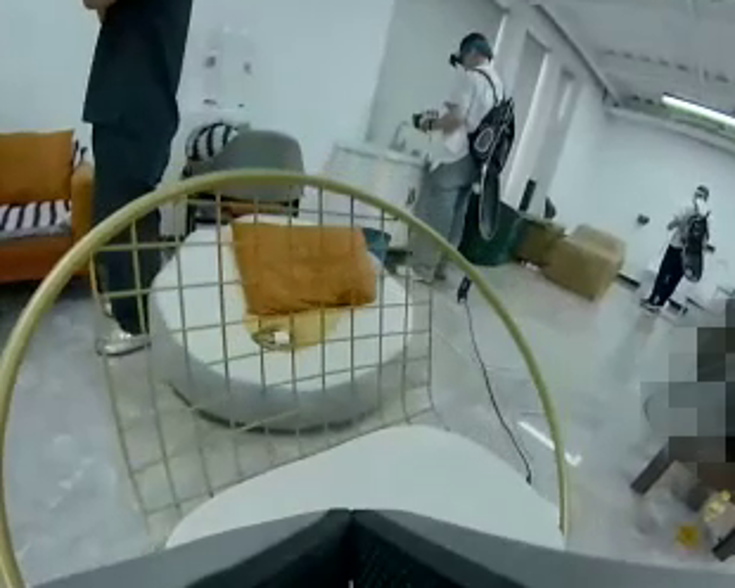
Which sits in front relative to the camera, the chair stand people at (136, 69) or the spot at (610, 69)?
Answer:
The chair stand people at (136, 69)
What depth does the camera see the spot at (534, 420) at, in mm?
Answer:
1342 mm
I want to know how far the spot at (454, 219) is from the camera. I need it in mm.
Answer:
2450 mm
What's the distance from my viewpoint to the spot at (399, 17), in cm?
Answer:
236.2 cm
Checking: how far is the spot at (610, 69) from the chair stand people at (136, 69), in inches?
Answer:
211.2 in
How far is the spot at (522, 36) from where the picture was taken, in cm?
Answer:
312.8 cm
